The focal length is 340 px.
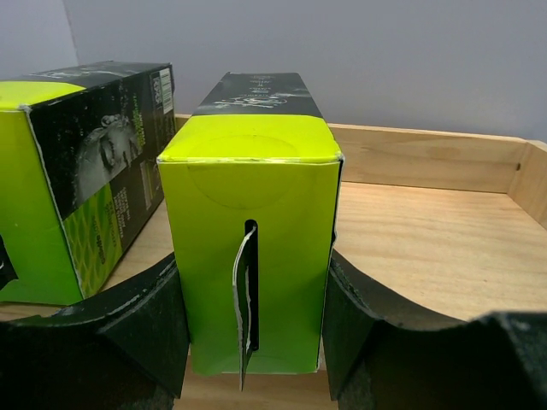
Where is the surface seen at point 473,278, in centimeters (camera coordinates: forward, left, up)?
(20.2, -12.3, -4.2)

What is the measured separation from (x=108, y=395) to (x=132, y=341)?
0.011m

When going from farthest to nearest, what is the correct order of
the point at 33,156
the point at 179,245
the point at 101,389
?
the point at 33,156
the point at 179,245
the point at 101,389

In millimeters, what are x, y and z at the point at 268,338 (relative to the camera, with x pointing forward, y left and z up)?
(122, 1, -47)

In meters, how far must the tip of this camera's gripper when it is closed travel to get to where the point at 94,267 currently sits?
0.094

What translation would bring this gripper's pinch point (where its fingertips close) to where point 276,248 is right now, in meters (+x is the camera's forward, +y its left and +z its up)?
(-0.047, -0.006, 0.005)

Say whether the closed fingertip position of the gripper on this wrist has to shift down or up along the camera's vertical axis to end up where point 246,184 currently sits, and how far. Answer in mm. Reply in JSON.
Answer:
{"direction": "up", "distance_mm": 24}

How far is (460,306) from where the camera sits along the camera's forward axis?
18.1cm

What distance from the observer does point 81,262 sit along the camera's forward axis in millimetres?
165

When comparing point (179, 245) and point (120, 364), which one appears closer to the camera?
point (120, 364)

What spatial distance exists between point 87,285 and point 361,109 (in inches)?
10.81

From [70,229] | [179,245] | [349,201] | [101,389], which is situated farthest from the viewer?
[349,201]

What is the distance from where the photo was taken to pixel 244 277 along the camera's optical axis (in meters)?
0.107

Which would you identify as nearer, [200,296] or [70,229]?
[200,296]

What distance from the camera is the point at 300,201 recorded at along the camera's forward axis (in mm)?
94

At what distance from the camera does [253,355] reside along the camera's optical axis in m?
0.127

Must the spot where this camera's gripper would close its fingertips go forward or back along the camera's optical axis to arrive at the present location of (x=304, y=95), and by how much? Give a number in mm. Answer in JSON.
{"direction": "forward", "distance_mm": 20}

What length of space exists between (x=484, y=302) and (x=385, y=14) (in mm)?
240

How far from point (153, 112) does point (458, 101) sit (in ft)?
0.870

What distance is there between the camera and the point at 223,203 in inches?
3.69

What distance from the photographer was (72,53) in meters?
0.342

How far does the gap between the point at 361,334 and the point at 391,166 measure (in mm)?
255

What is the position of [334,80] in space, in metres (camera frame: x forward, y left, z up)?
(0.317, -0.059, 0.122)

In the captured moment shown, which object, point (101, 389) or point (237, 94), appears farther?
point (237, 94)

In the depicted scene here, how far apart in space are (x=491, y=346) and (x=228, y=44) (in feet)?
1.103

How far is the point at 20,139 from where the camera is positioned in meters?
0.126

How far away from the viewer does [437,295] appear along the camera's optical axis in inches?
7.39
